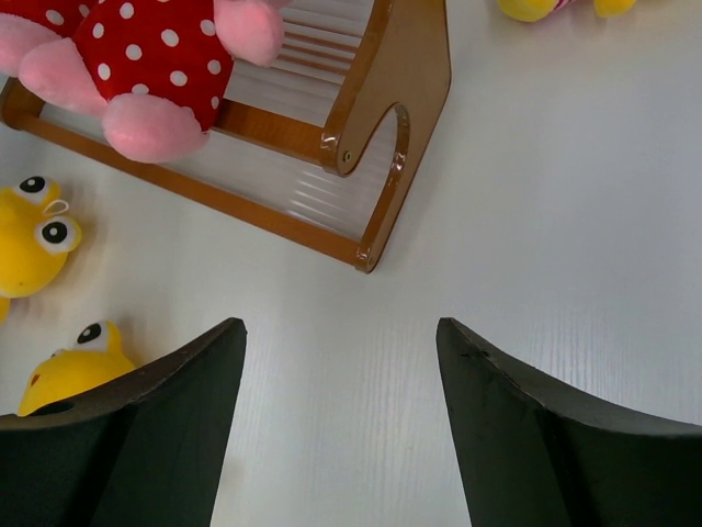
the pink stuffed toy at (147,65) camera depth: 8.4 inches
left or right the pink stuffed toy at (147,65): left
